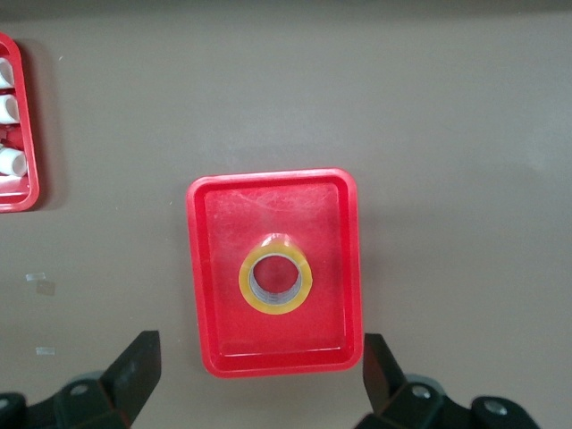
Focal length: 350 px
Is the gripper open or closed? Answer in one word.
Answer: Open
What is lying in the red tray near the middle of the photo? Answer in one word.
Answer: Tape
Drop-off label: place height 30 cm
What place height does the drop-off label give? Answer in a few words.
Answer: 30 cm
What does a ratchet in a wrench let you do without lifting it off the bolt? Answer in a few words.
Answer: Keep turning in one direction
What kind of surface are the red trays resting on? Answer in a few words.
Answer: A plain grey surface
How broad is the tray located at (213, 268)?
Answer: 26.6 centimeters
